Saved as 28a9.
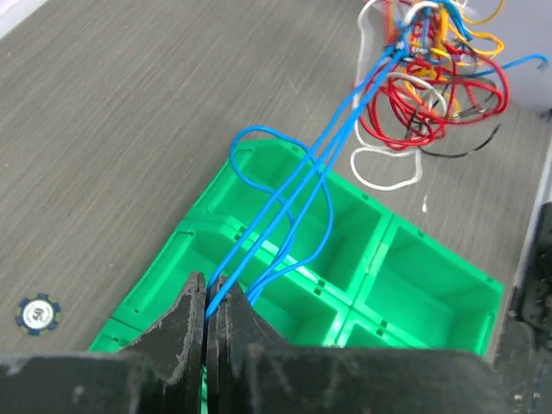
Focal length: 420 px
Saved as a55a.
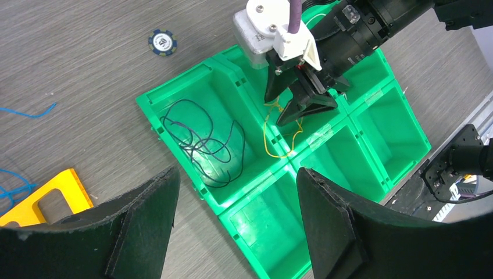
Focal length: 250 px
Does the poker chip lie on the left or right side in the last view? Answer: left
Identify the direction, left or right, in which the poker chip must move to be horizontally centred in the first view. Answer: right
